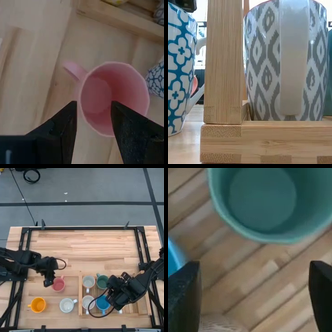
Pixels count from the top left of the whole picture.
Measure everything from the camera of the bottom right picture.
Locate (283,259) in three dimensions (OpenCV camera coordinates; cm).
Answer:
(3.1, 0.8, 30.1)

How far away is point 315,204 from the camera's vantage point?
23.5 centimetres

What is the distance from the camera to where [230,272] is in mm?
297

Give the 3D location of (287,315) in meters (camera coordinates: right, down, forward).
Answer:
(0.034, 0.060, 0.302)

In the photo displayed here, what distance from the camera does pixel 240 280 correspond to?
298mm

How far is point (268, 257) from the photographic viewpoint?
29.9cm

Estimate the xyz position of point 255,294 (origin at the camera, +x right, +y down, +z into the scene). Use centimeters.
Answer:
(0.4, 4.1, 30.0)

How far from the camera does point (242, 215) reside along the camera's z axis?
288 millimetres

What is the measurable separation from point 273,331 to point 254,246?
8.1 centimetres

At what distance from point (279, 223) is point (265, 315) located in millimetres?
86

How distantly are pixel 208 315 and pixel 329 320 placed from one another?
0.663 feet

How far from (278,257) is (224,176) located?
9.8 cm

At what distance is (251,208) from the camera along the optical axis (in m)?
0.29

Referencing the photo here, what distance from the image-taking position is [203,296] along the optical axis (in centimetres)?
29.6

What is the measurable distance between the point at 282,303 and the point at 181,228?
11.8 centimetres

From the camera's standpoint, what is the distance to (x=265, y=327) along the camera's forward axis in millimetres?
301

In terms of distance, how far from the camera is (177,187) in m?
0.29

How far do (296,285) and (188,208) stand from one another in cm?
12.4
